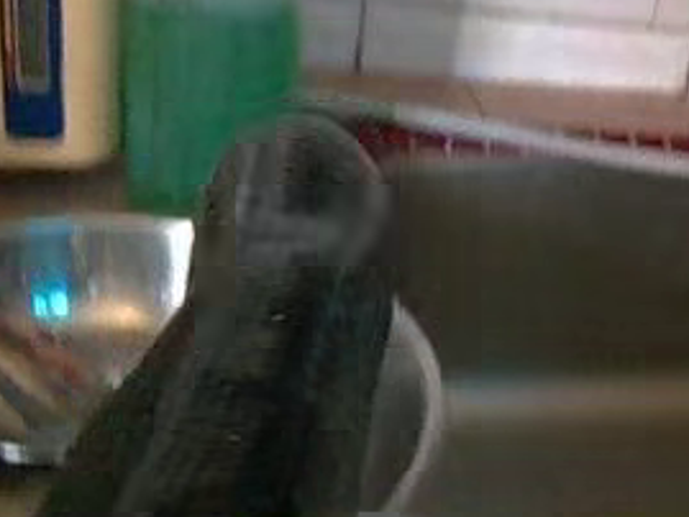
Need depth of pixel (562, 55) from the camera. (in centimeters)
55.2 cm
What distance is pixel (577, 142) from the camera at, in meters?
0.484 m
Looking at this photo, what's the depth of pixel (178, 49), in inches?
13.5 in
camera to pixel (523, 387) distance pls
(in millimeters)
527 mm
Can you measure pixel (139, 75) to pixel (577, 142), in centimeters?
22.3 cm
